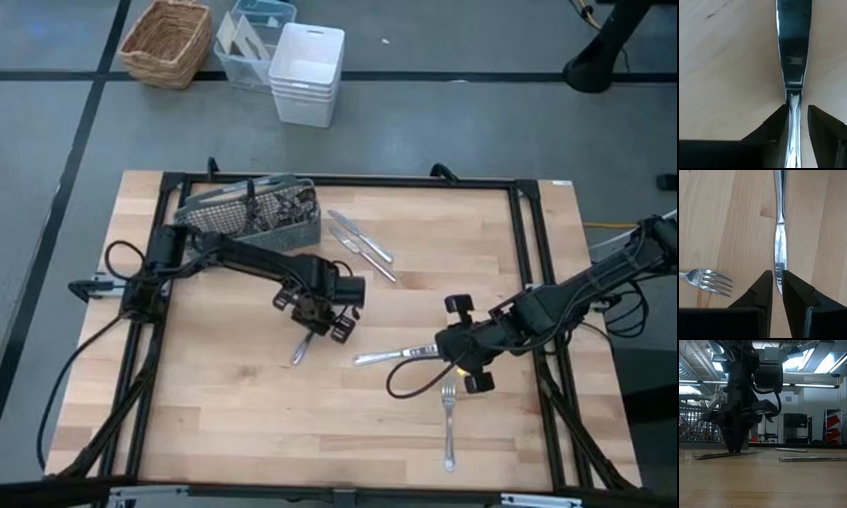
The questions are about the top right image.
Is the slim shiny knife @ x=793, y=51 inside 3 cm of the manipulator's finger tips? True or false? false
